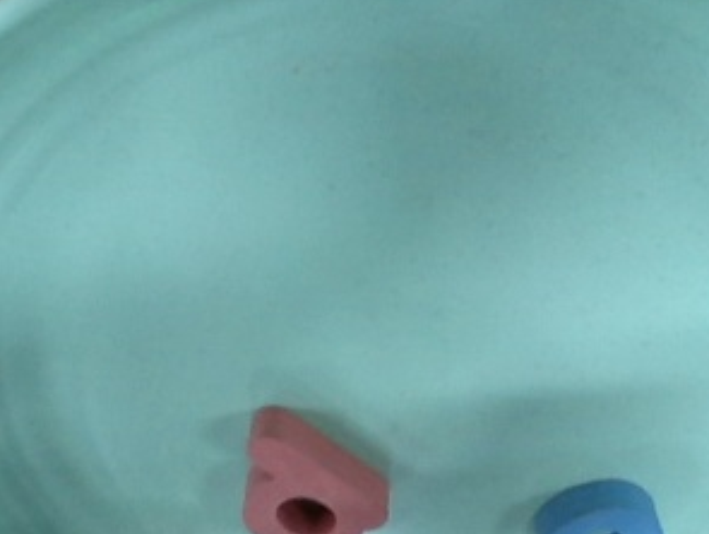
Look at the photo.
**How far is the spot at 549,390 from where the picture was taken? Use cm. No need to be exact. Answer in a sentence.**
Measured from the camera, the spot at 549,390 is 17 cm away.

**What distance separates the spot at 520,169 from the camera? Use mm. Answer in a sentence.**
The spot at 520,169 sits 145 mm from the camera.

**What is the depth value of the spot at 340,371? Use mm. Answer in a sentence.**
The range from the camera to the spot at 340,371 is 168 mm.

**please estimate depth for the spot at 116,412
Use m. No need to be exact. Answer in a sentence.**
The spot at 116,412 is at a depth of 0.17 m.

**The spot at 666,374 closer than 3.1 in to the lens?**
No

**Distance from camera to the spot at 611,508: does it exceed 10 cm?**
Yes

